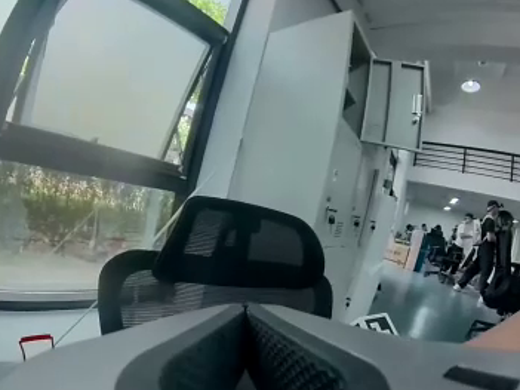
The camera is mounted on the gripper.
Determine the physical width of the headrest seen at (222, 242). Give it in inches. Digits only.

6.9

